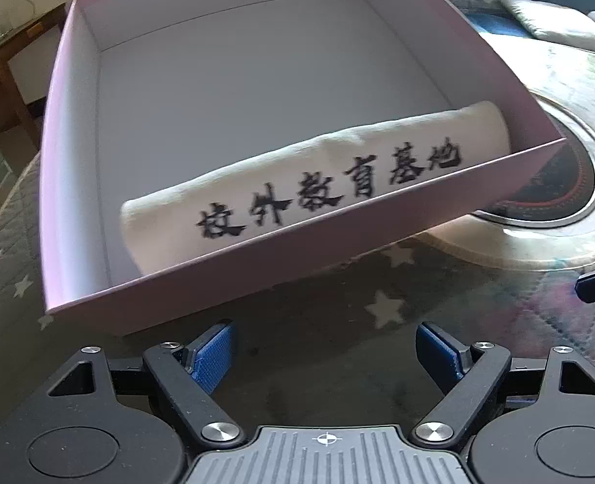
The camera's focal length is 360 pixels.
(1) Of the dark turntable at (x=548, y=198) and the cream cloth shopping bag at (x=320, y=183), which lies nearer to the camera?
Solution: The cream cloth shopping bag
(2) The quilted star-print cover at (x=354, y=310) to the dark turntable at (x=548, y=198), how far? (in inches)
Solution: 8.4 in
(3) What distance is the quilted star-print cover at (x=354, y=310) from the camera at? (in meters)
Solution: 0.246 m
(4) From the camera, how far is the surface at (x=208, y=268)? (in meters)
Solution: 0.184 m
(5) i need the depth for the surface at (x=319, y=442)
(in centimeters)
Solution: 6.2 cm
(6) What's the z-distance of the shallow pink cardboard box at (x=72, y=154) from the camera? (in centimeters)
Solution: 24.8 cm
